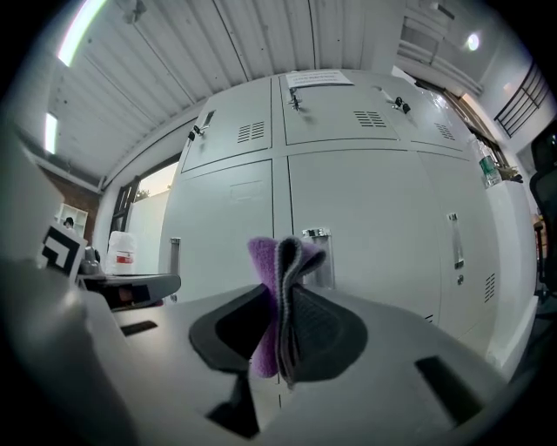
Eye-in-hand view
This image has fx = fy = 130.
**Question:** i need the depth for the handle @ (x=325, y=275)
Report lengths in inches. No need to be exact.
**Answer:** 7

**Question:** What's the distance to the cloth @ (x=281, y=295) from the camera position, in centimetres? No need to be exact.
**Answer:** 10

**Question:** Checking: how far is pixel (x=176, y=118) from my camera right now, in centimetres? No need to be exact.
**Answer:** 114

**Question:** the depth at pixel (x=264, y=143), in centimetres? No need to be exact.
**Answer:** 26

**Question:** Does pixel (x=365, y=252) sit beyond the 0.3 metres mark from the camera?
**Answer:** Nope.

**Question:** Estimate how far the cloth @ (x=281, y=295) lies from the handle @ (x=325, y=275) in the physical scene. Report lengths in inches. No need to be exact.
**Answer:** 4

